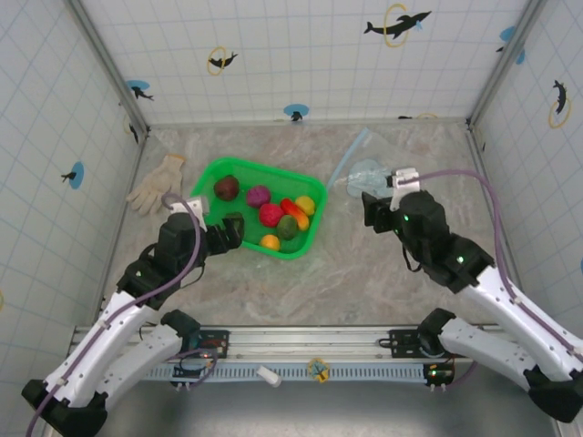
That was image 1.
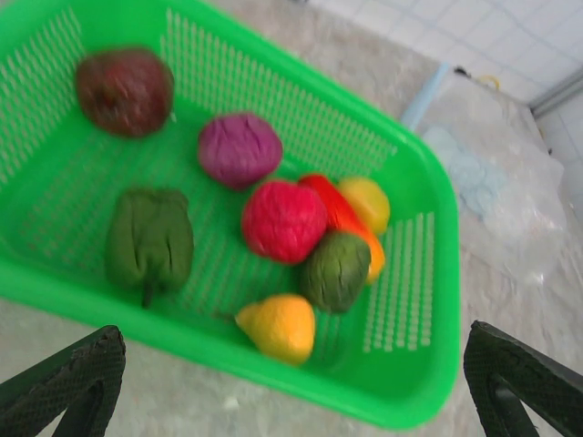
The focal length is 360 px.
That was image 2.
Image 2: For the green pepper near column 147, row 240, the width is 6 cm.
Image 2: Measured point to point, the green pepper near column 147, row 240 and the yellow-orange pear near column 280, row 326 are 11 cm apart.
